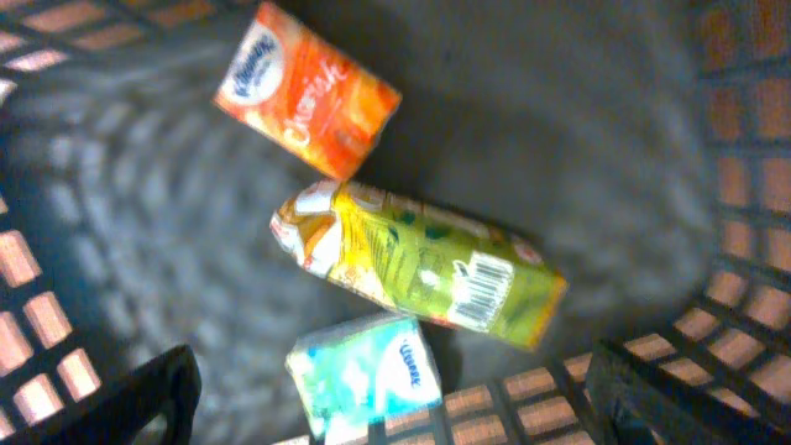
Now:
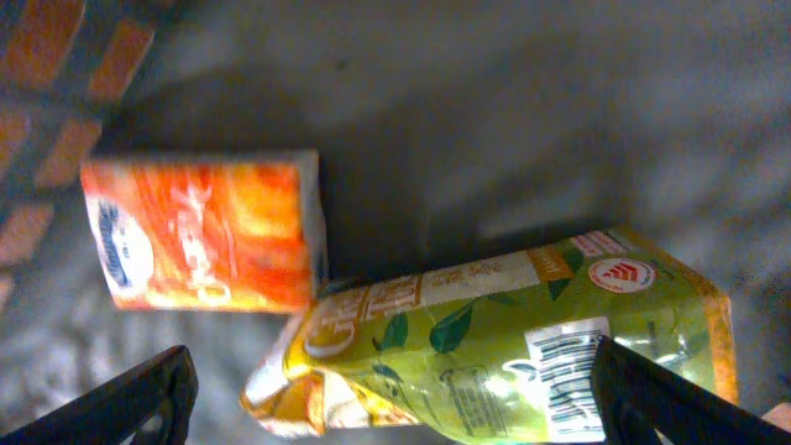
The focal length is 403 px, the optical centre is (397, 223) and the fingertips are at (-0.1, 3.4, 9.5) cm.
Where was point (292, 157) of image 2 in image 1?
[393, 89]
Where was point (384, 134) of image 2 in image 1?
[446, 111]
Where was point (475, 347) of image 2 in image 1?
[446, 245]
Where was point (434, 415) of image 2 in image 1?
[398, 272]
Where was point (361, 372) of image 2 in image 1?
[379, 224]
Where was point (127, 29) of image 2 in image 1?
out of view
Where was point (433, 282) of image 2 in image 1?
[431, 208]
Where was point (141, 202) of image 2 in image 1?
[296, 54]
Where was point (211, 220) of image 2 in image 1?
[333, 94]
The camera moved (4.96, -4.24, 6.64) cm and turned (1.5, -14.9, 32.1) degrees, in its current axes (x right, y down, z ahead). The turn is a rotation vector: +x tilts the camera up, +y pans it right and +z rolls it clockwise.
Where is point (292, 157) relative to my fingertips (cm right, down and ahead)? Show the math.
Match in image 1: (393, 89)
Lens distortion: small
Without the rotation = (393, 89) rotated by (-1.5, 14.9, -32.1) degrees = (425, 93)
Parallax in x = 425 - 292 = 133 px
Pixels from centre = 425 - 397 = 28 px
Depth = (focal length * move right - pixels from centre * move ahead) / parallax = (403 * 4.96 - 28 * 6.64) / 133 = (1998.88 - 185.92) / 133 = 1812.96 / 133 = 13.6 cm
Right of the camera = (x - centre x) * depth / focal length = (292 - 397) * 13.6 / 403 = -3.5 cm
Down from the camera = (y - centre y) * depth / focal length = (157 - 223) * 13.6 / 403 = -2.2 cm
Offset = (right, down, depth) - fingertips = (-3.5, -2.2, 13.6) - (-0.1, 3.4, 9.5) = (-3.4, -5.6, 4.1) cm
Between the fingers? no
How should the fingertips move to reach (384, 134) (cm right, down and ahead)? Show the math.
Match in image 1: (446, 111)
Lens distortion: small
Without the rotation = (446, 111) rotated by (-1.5, 14.9, -32.1) degrees = (483, 79)
Parallax in x = 483 - 384 = 99 px
Pixels from centre = 483 - 397 = 86 px
Depth = (focal length * move right - pixels from centre * move ahead) / parallax = (403 * 4.96 - 86 * 6.64) / 99 = (1998.88 - 571.04) / 99 = 1427.84 / 99 = 14.4 cm
Right of the camera = (x - centre x) * depth / focal length = (384 - 397) * 14.4 / 403 = -0.5 cm
Down from the camera = (y - centre y) * depth / focal length = (134 - 223) * 14.4 / 403 = -3.2 cm
Offset = (right, down, depth) - fingertips = (-0.5, -3.2, 14.4) - (-0.1, 3.4, 9.5) = (-0.4, -6.6, 4.9) cm
Between the fingers? no
